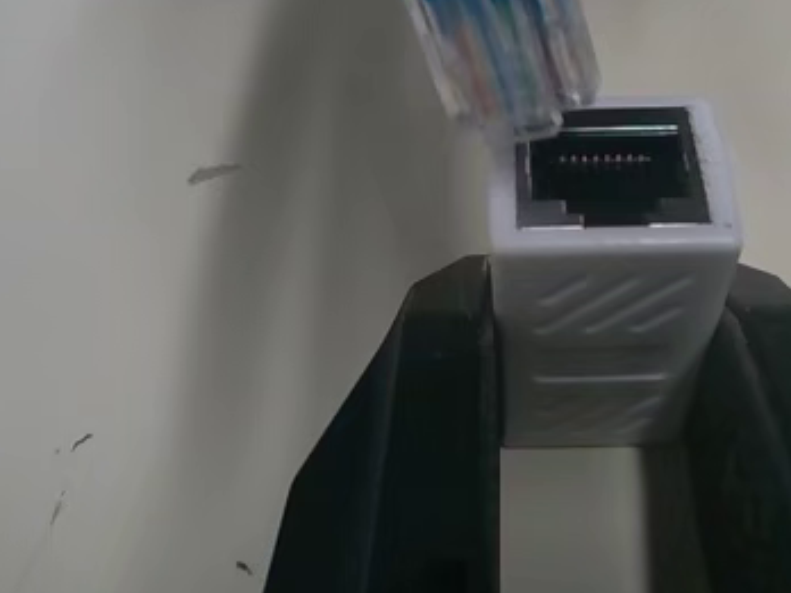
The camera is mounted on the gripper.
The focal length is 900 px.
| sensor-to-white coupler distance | 7 cm |
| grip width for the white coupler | 2 cm |
